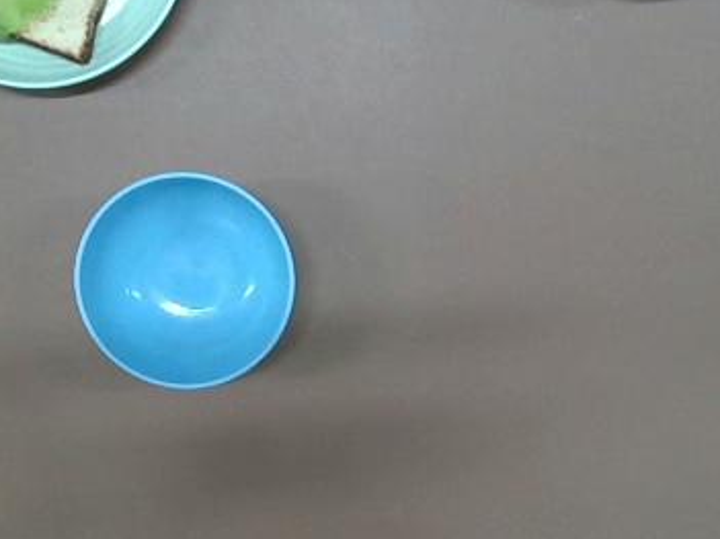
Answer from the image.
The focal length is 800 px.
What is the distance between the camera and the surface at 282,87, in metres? Roughly 0.52 m.
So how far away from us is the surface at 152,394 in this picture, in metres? I'd say 0.54 m.
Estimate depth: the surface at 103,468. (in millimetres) It's about 546 mm away.
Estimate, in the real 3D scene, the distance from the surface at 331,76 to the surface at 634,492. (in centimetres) My estimate is 36 cm.
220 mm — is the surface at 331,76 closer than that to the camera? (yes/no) no
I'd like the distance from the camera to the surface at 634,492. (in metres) Its depth is about 0.58 m.
